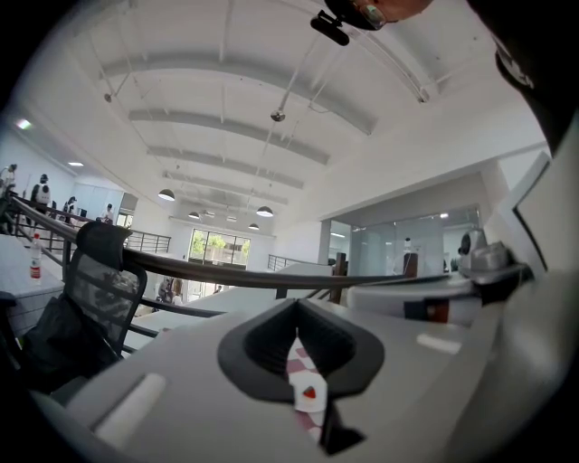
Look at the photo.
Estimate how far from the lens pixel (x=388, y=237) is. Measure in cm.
356.7 centimeters

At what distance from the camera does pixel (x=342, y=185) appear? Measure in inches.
110.7 inches

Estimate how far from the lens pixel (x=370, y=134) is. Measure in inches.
83.0 inches

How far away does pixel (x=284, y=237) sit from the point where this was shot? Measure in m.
5.532 meters

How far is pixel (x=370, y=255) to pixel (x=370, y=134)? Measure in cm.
344.4 centimeters

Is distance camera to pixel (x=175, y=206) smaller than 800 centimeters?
yes

